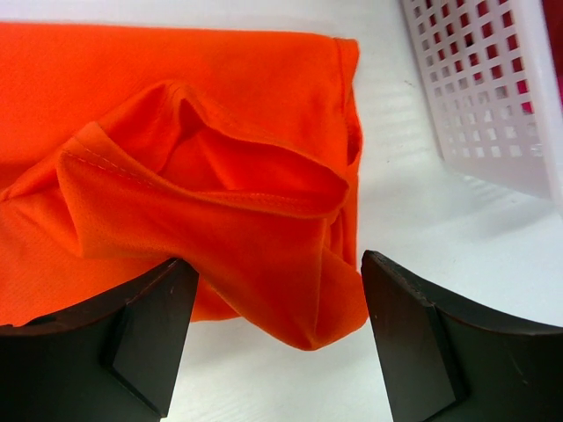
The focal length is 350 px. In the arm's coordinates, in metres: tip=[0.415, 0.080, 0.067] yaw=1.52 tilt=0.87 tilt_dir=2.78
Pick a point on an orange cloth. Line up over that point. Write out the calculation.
Orange cloth: at (204, 147)
Where the gripper would land: (272, 254)
Gap right in the picture ≈ -0.026 m
Gap up in the picture ≈ 0.052 m
Picture right, in the arm's axes = (cos(yaw), sin(yaw)) = (cos(1.52), sin(1.52)) = (0.051, 0.999)
Picture up, in the arm's axes = (-sin(yaw), cos(yaw)) = (-0.999, 0.051)
Move = gap right × picture right + gap up × picture up = -0.026 × (0.051, 0.999) + 0.052 × (-0.999, 0.051) = (-0.053, -0.023) m
New position = tip + move = (0.415, 0.080) + (-0.053, -0.023) = (0.362, 0.057) m
Distance to move = √((-0.053)² + (-0.023)²) = 0.058 m
Lined up to begin with (within 0.02 m)? 0.058 ≥ 0.02, so no
